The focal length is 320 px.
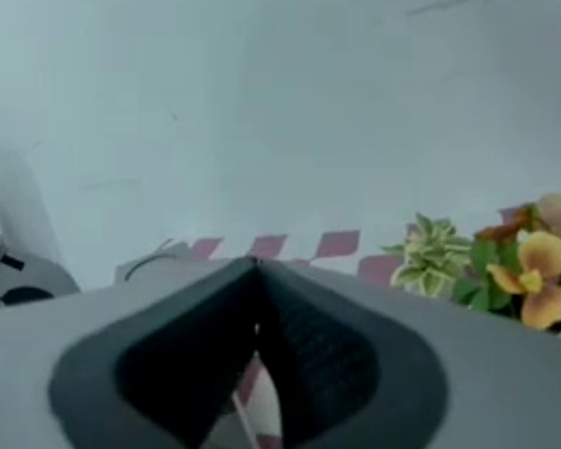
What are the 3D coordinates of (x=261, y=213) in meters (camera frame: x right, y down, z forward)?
(-0.034, -0.018, 0.579)

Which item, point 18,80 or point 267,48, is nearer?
point 267,48

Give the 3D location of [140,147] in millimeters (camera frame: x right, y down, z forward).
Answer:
(-283, -143, 616)

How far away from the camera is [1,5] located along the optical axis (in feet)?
1.984

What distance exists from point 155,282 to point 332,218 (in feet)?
1.463

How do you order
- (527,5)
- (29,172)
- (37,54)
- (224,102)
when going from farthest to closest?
(29,172) > (37,54) > (224,102) > (527,5)

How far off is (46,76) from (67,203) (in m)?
0.354

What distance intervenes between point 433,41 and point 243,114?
0.304m

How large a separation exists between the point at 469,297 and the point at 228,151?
0.423 metres

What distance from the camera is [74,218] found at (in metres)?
0.853

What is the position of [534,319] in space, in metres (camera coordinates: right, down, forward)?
(0.156, 0.071, 0.186)

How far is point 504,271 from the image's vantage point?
0.647 ft

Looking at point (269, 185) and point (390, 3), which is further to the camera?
point (269, 185)

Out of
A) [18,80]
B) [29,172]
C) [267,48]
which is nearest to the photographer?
[267,48]

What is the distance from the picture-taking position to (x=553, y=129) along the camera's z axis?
346 mm

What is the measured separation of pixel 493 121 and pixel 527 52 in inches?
3.93

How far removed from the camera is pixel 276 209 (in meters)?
0.563

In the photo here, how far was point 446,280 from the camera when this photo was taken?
299 millimetres

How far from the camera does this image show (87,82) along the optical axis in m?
0.595

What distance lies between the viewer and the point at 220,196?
1.953 ft

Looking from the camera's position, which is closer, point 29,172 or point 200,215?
point 200,215

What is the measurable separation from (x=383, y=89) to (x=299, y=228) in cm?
26.9

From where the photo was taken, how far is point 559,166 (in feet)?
1.202
